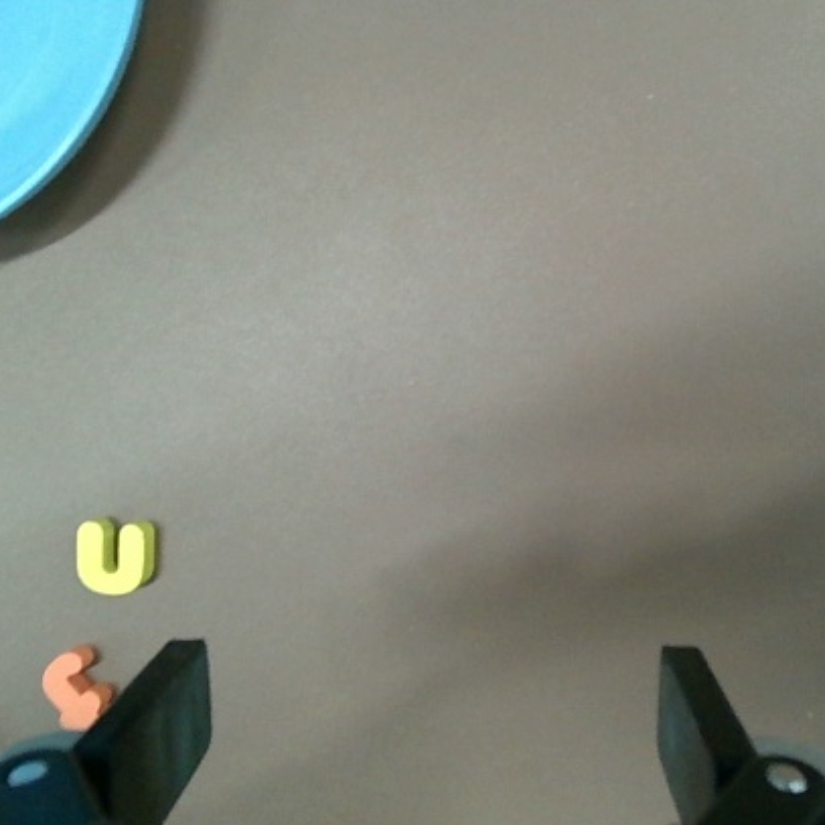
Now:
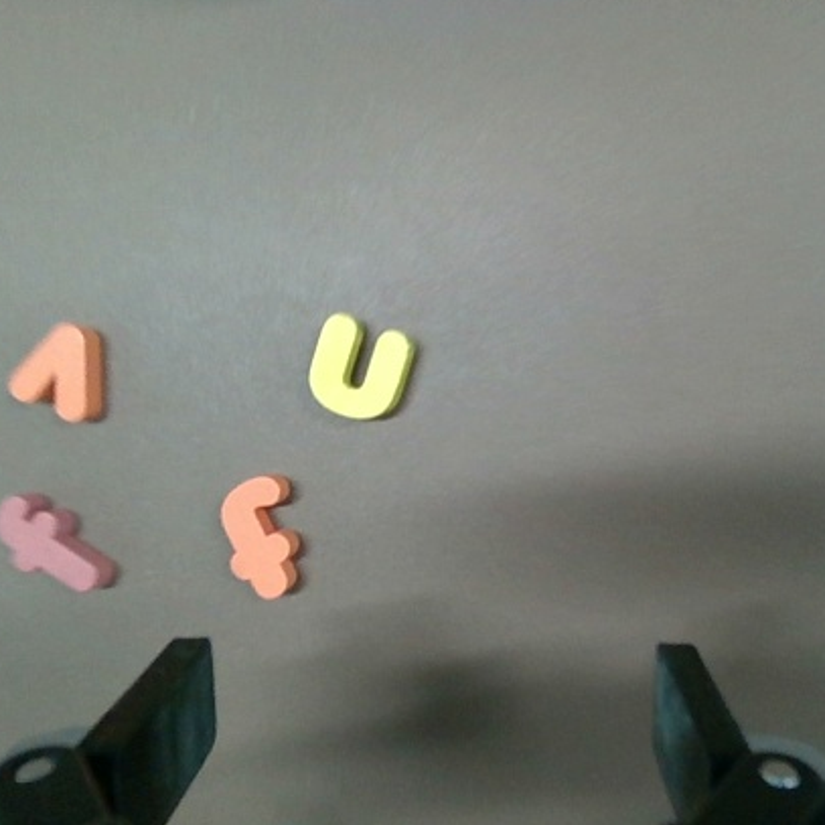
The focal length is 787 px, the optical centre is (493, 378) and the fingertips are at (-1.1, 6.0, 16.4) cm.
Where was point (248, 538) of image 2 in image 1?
[67, 700]
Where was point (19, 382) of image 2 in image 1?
out of view
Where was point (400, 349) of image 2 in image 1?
[137, 536]
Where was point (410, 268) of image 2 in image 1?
[135, 469]
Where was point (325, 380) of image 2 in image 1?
[89, 571]
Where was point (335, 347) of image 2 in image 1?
[90, 546]
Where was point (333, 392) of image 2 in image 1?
[98, 578]
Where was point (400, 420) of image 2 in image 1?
[158, 584]
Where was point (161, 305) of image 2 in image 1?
out of view
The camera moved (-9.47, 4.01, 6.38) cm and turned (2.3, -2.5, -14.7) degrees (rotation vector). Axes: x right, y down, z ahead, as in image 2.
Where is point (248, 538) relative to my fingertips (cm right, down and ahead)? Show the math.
Match in image 1: (67, 700)
Lens distortion: small
Corrected for the turn = (67, 700) rotated by (-2.3, 2.5, 14.7) degrees = (34, 615)
Disparity in x = 34 − 248 = -214 px
Pixels from centre = 34 − 493 = -459 px
Depth = (focal length × move right − pixels from centre × move ahead) ÷ disparity = (787 × (-9.47) − (-459) × 6.38) ÷ (-214) = (-7452.89 − (-2928.42)) ÷ (-214) = -4524.47 ÷ (-214) = 21.1 cm
Right of the camera = (x − centre x) × depth ÷ focal length = (248 − 493) × 21.1 ÷ 787 = -6.6 cm
Down from the camera = (y − centre y) × depth ÷ focal length = (538 − 378) × 21.1 ÷ 787 = 4.3 cm
Offset = (right, down, depth) − fingertips = (-6.6, 4.3, 21.1) − (-1.1, 6.0, 16.4) = (-5.5, -1.7, 4.7) cm
If I closed now, would that point be between the fingertips? no
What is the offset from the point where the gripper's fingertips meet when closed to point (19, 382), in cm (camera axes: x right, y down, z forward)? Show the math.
Match in image 1: out of view, so can't triangulate
Estimated depth ≈ 21.2 cm
Right of the camera = (x − centre x) × depth ÷ focal length = (19 − 493) × 21.2 ÷ 787 = -12.8 cm
Down from the camera = (y − centre y) × depth ÷ focal length = (382 − 378) × 21.2 ÷ 787 = 0.1 cm
Offset = (right, down, depth) − fingertips = (-12.8, 0.1, 21.2) − (-1.1, 6.0, 16.4) = (-11.7, -5.9, 4.8) cm
If I closed now, would that point be between the fingertips? no
